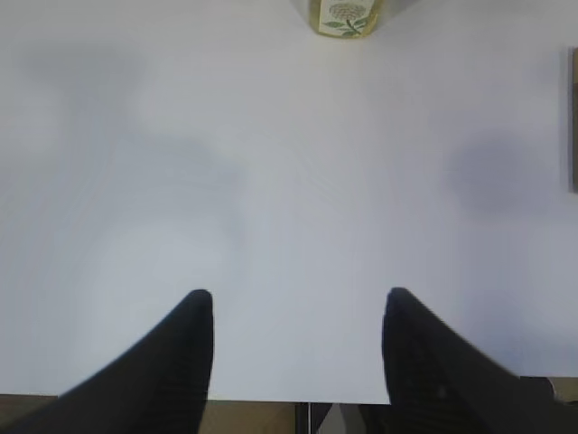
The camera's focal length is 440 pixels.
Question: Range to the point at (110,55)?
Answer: 0.398 metres

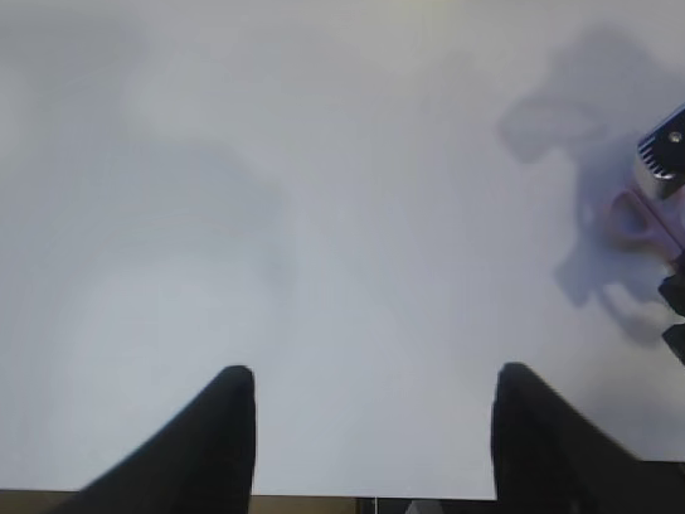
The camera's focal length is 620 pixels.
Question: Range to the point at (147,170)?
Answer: 0.388 metres

